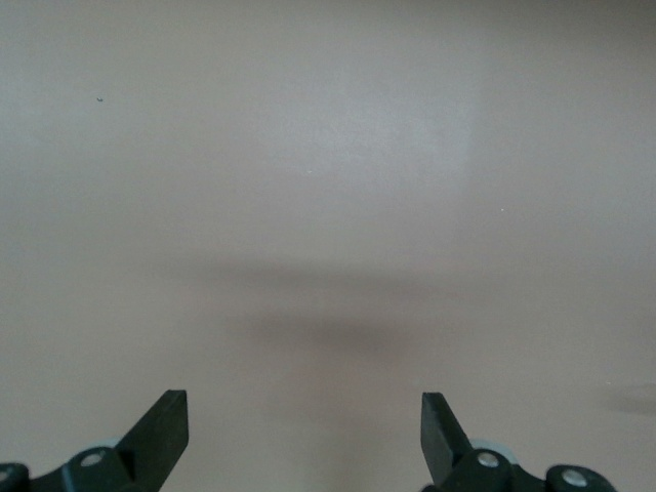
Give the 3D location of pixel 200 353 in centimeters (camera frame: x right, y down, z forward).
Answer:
(-20.1, 15.8, 61.0)

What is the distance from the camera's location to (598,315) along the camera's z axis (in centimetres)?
57.4

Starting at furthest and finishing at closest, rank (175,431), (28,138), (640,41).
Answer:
(28,138) > (640,41) > (175,431)

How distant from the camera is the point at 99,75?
0.549 metres

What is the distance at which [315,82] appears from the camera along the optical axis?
0.539 m

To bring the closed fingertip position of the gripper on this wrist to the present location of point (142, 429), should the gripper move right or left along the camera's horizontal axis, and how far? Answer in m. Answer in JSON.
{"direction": "left", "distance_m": 0.046}

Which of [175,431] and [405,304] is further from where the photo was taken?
[405,304]

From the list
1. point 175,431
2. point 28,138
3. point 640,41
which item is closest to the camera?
point 175,431

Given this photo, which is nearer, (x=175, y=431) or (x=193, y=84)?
(x=175, y=431)

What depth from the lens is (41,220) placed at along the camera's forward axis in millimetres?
586

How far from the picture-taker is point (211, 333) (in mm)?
604

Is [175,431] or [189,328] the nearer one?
[175,431]

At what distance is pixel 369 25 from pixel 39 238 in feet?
1.864

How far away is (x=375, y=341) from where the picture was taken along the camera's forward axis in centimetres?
59.5

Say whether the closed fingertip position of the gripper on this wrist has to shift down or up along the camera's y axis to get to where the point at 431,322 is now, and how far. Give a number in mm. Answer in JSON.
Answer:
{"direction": "down", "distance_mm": 44}

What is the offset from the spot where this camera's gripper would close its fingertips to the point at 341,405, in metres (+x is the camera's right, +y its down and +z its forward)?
(0.027, 0.178, 0.449)

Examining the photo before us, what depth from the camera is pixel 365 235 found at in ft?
1.870

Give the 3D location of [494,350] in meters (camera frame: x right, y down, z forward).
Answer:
(0.243, 0.148, 0.589)

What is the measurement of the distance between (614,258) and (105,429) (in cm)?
82.3

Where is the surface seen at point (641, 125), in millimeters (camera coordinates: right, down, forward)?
(417, -168, 531)

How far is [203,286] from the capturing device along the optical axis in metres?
0.592

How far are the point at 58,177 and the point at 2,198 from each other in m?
0.094

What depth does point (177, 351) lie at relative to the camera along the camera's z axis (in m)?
0.611

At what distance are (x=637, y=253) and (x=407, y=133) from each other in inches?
14.50

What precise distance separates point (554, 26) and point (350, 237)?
0.386 metres

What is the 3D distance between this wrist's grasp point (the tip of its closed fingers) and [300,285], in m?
0.423

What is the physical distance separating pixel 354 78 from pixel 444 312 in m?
0.354
